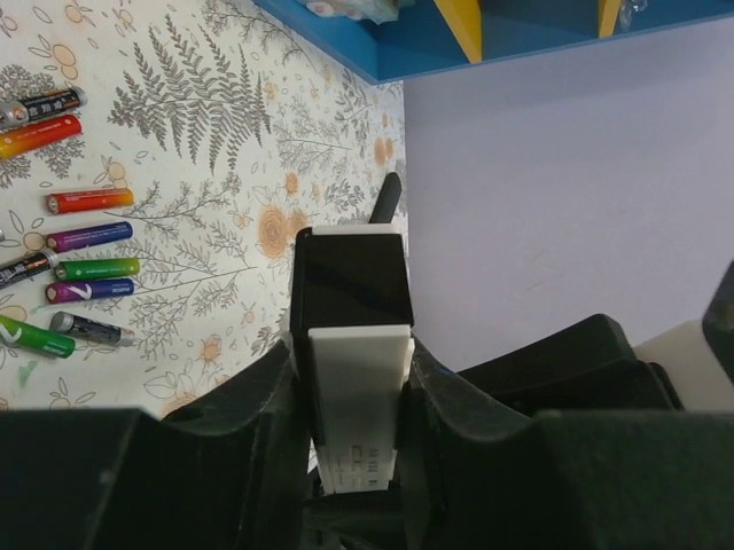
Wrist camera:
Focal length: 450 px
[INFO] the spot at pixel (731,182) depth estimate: 586 millimeters.
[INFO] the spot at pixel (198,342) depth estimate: 308 millimeters.
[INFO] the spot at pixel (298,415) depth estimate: 106 millimeters.
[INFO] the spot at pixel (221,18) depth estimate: 328 millimeters.
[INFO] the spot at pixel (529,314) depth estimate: 712 millimeters.
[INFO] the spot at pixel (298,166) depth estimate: 426 millimeters.
